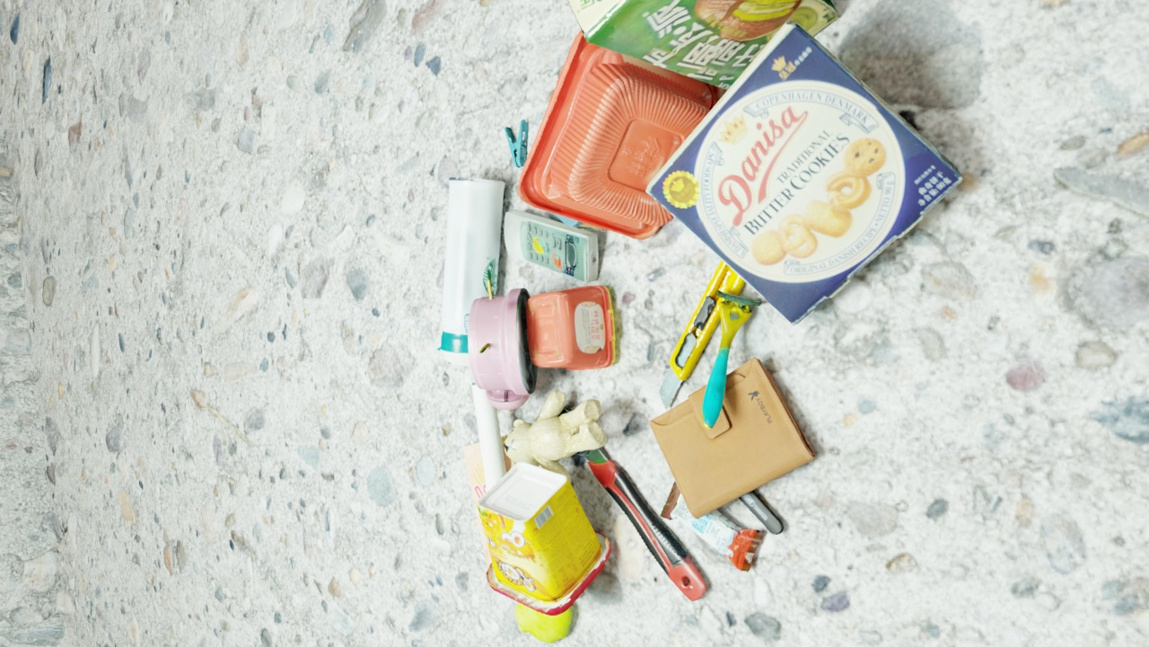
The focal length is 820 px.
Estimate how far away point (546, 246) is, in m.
0.920
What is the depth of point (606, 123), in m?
0.727
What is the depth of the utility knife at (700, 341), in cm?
81.0
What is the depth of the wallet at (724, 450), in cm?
77.7
